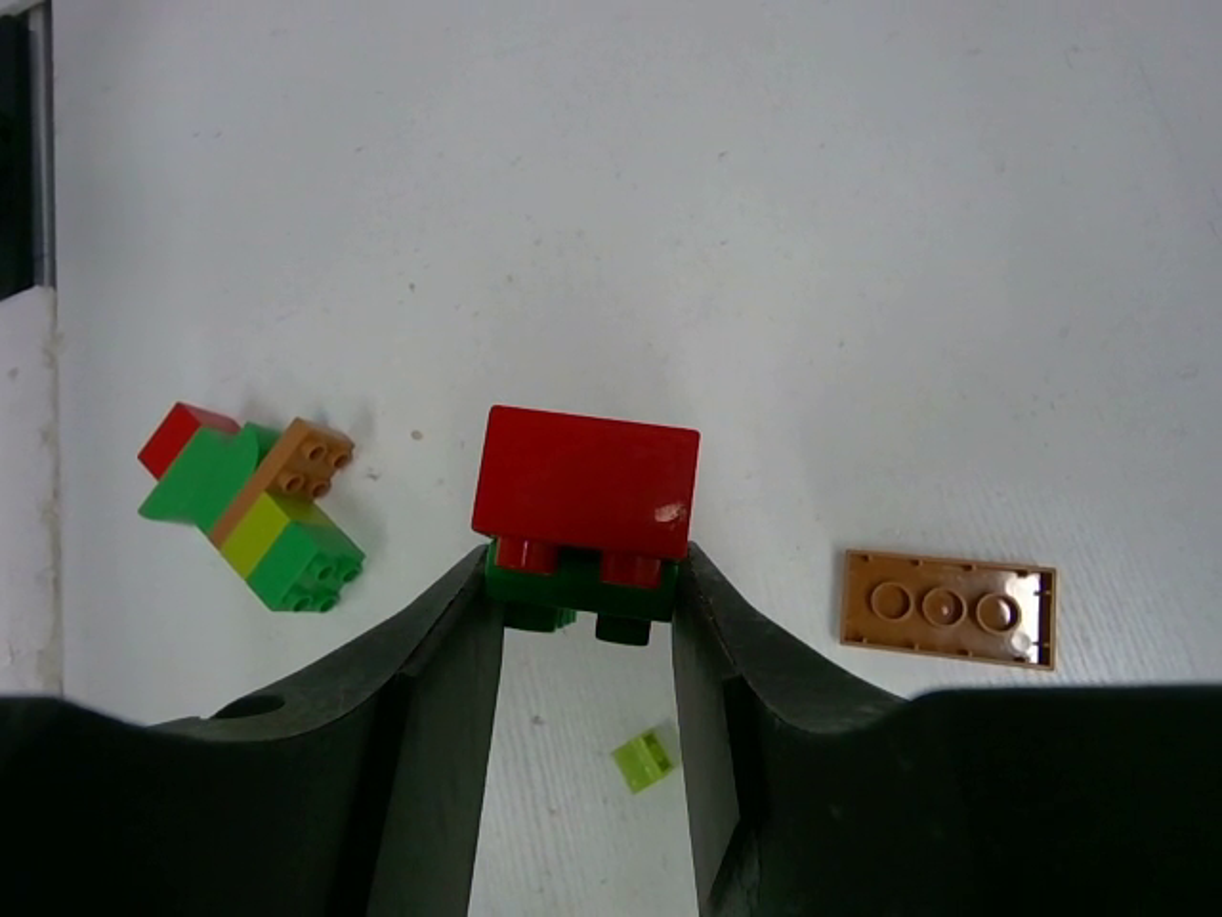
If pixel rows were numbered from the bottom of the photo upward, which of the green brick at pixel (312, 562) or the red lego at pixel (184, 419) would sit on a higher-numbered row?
the red lego
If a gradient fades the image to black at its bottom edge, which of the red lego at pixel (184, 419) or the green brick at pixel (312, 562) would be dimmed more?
the green brick
